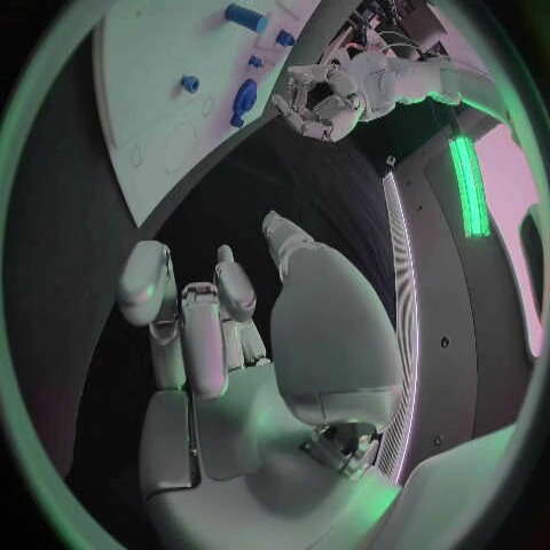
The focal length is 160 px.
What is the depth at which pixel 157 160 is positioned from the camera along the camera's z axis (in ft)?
0.457

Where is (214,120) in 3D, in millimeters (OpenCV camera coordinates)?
(-92, -202, 195)

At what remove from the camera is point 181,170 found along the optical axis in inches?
7.94

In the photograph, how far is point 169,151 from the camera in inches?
5.87

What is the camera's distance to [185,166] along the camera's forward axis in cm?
20.5

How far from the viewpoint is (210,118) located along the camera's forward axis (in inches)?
7.12

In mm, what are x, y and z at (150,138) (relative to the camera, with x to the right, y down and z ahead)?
(-126, -115, 108)

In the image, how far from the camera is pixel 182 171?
206 mm

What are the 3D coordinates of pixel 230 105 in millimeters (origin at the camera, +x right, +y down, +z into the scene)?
(-70, -236, 202)

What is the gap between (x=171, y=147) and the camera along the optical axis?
0.148m

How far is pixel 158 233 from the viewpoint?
24.7cm

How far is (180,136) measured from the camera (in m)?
0.151
